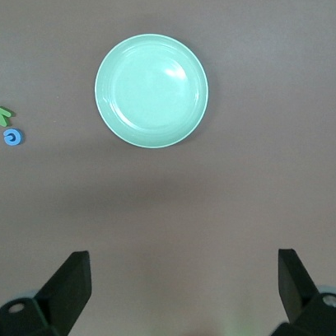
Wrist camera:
(1) How far is the mint green plate @ [152, 90] from where the picture was taken?
Solution: Approx. 22.8 inches
(2) In the real world, how wide is the mint green plate @ [152, 90]?
Solution: Approx. 7.9 inches
